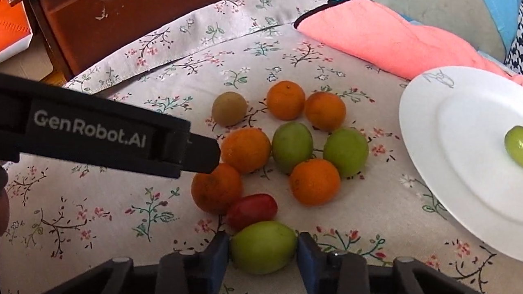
Input: The green fruit seen at (263,248) is the target. Does the brown fruit seen at (228,109) need to go farther from the camera or closer to it to reach it? Answer with one word.
Output: closer
Input: Does the brown fruit seen at (228,109) measure wider than 1 centimetre?
Output: Yes.
Input: When the pink cloth seen at (384,39) is the comparison point, does the white plate seen at (469,203) sit farther from the camera or closer to it?
Output: closer
Input: The pink cloth seen at (384,39) remains still. In the picture, must the small red fruit seen at (253,211) travel down or up to get to it?
Output: up
Input: right or left: where does the white plate seen at (469,203) have to go to get to the green fruit seen at (263,248)?
Output: left
Input: Image-space vertical direction of the white plate seen at (469,203) relative to the pink cloth seen at (384,39): up or down?
Output: down
Input: To get to the white plate seen at (469,203) in this view, which way must the brown fruit seen at (228,109) slide, left or right?
Output: right
